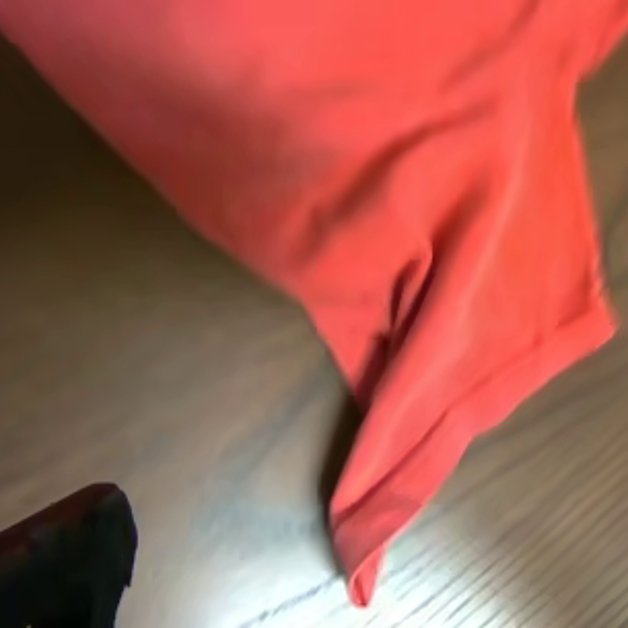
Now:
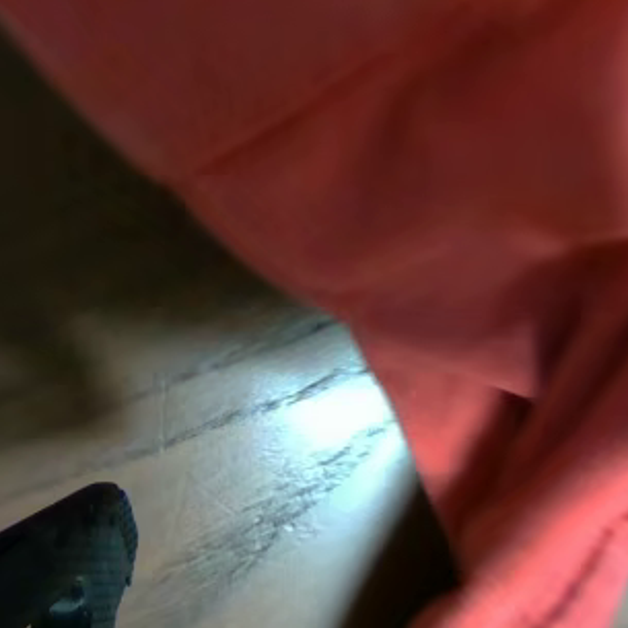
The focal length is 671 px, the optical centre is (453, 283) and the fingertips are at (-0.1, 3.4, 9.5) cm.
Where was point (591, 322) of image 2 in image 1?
[403, 299]
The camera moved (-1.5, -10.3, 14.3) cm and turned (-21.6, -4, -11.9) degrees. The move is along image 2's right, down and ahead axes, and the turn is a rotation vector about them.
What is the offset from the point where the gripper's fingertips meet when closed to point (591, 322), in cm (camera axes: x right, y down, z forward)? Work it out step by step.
Same point in image 1: (403, 299)
Lens distortion: small
With the camera's turn undone = (403, 299) rotated by (21.6, 4, 11.9) degrees = (474, 31)
Disparity in y = 31 - 322 = -291 px
Pixels from centre = 31 - 283 = -252 px
Depth = (focal length × move down - pixels from centre × move ahead) / disparity = (671 × (-10.3) - (-252) × 14.3) / (-291) = (-6911.3 - (-3603.6)) / (-291) = -3307.7 / (-291) = 11.4 cm
Right of the camera = (x - centre x) × depth / focal length = (591 - 453) × 11.4 / 671 = 2.3 cm
Down from the camera = (y - centre y) × depth / focal length = (322 - 283) × 11.4 / 671 = 0.7 cm
From the fingertips = (right, down, depth) - fingertips = (2.3, 0.7, 11.4) - (-0.1, 3.4, 9.5) = (2.4, -2.7, 1.9) cm
Between the fingers? no
